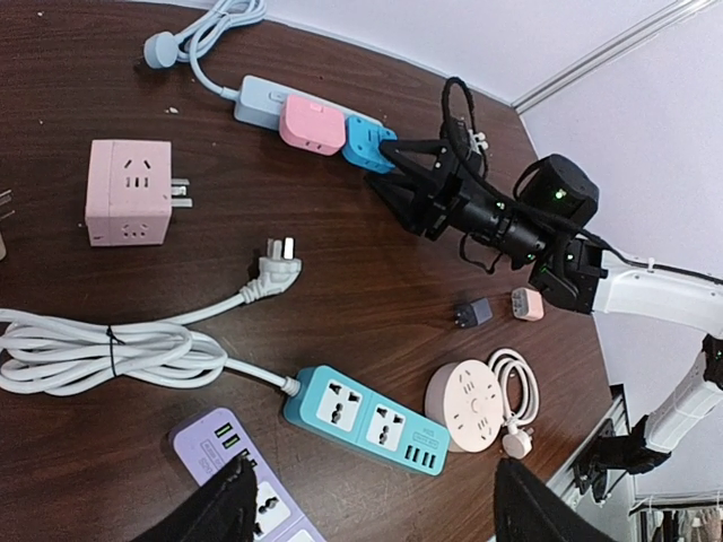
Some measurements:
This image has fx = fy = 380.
How far must the arm move sideways so the gripper is aligned with the pink plug at (131, 198) in centimeters? -> left by 15.7cm
How distant is the power strip at (334, 407) from the gripper fingertips in centimeters? -> 19.9cm
Looking down the gripper's axis, how far ahead of the tips is the pink plug at (131, 198) in centimeters? -> 14.7cm
camera view, up or down, to get the fingers pointed at the pink plug at (131, 198) -> up
